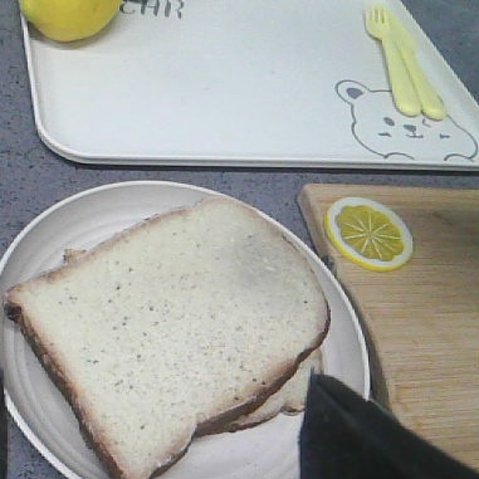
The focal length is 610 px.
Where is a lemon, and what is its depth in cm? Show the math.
Location: (365, 229)
Edge pixels: (326, 212), (410, 254)
Size in pixels = √((410 − 326)² + (254 − 212)²) = 94 px
Real size ≈ 6.0 cm
Distance = focal length × real size / size in pixels = 610 × 6.0 / 94 = 38.9 cm
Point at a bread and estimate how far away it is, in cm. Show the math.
Location: (166, 332)
Edge pixels: (122, 233), (238, 416)
Size in pixels = √((238 − 122)² + (416 − 233)²) = 217 px
Real size ≈ 10.5 cm
Distance = focal length × real size / size in pixels = 610 × 10.5 / 217 = 29.5 cm
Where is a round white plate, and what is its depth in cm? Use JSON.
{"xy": [233, 478], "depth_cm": 29.6}
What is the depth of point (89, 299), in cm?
29.0
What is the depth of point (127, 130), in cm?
43.2
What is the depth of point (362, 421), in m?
0.092
